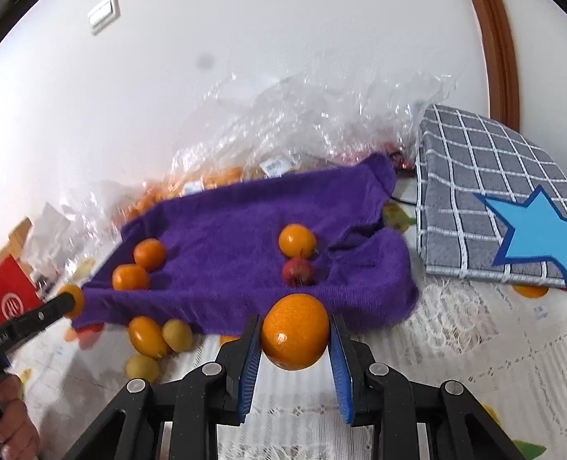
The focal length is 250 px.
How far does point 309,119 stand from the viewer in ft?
1.240

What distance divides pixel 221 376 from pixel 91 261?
449mm

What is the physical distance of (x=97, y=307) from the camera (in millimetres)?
219

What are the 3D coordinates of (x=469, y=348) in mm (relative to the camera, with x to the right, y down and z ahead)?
(121, 74, 118)

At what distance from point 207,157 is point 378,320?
0.409 meters

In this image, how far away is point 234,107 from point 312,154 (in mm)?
185

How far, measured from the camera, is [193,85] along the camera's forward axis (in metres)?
0.433

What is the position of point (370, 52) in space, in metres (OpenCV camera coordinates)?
(0.157, -0.345, 0.377)

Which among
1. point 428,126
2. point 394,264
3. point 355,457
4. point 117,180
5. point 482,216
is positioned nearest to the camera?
point 355,457

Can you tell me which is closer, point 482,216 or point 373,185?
point 482,216

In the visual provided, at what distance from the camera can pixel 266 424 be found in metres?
0.117

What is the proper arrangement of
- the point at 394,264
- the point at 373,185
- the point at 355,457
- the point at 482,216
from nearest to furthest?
the point at 355,457
the point at 394,264
the point at 482,216
the point at 373,185

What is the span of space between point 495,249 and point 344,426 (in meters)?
0.176

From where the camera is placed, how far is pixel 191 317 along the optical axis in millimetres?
182

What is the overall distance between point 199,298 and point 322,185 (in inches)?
8.24

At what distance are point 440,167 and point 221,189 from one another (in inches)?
11.55

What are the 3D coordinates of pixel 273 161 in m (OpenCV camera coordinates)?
(-0.016, -0.107, 0.385)

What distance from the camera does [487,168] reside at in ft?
0.768

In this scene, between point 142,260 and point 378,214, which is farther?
point 142,260

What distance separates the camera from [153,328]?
175 millimetres

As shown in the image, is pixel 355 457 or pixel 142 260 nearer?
pixel 355 457

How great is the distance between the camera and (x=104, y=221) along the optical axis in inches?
15.70

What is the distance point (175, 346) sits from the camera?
6.68 inches
